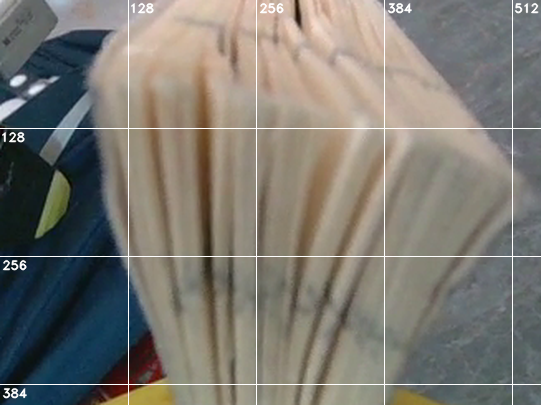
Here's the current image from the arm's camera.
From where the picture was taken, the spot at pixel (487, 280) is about 35.5 cm away.
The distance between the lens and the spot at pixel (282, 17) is 6.7 cm.
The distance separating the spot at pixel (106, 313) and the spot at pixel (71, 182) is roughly 7.9 cm.
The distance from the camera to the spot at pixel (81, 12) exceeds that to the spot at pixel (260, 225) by 64.0 cm.
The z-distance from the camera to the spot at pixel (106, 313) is 33.6 cm.
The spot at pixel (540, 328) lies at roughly 32.9 cm from the camera.
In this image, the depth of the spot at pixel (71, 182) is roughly 36.5 cm.
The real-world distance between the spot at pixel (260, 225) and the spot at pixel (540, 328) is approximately 31.3 cm.
